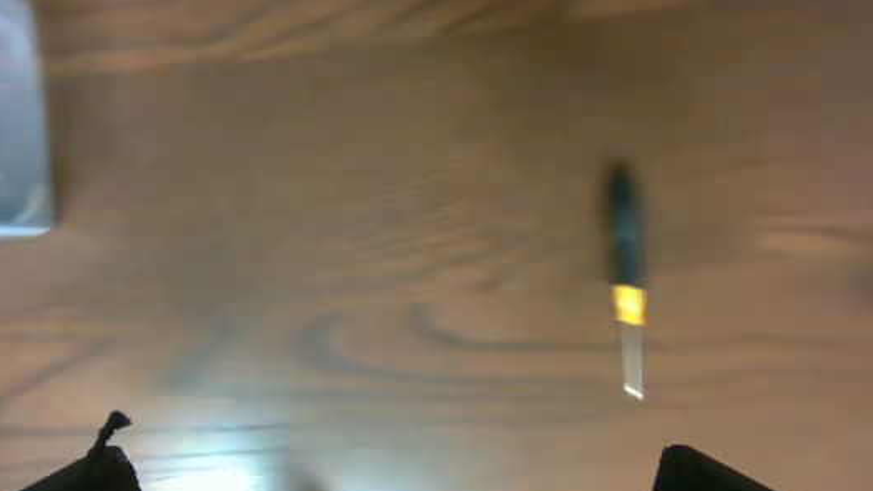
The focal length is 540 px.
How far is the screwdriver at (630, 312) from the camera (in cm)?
36.8
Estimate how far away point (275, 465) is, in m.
0.372
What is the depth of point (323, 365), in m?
0.370
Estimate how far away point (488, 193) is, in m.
0.367
